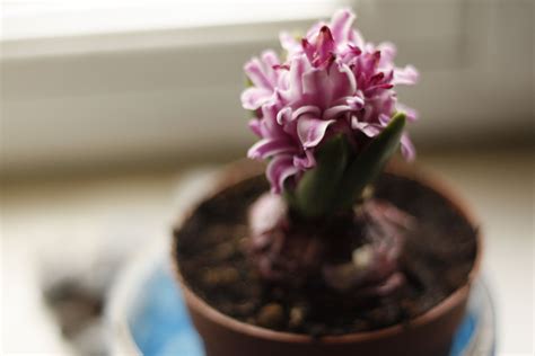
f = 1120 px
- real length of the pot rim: 117 millimetres
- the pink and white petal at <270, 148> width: 6 millimetres
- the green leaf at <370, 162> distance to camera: 407 millimetres
